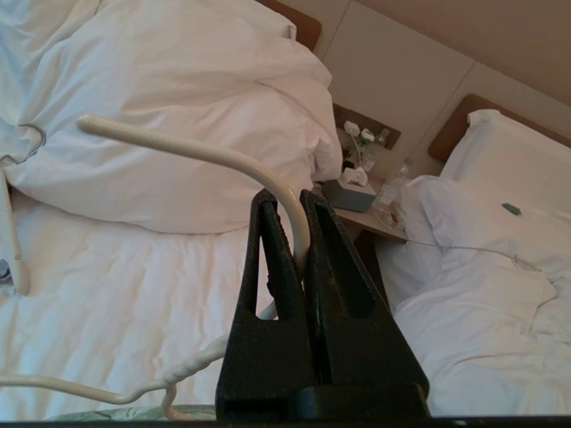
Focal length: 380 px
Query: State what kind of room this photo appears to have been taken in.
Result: It appears to be a bedroom, possibly a hotel room, with white bedding.
Query: Which is more close to camera, the spot at (488,187) or the bed near (119,297)?
Result: The bed near (119,297).
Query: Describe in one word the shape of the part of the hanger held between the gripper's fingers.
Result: Curved
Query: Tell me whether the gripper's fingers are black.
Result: Yes, the gripper's fingers are black.
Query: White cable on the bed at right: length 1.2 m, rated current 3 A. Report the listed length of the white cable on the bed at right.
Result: The white cable's listed length is 1.2 m.
Query: How far back from the lens is the nightstand near (383,227)?
Result: Approximately 1.45 m.
Query: So how far is the bed near (119,297) from the nightstand near (383,227)?
Result: Close to 1.03 m.
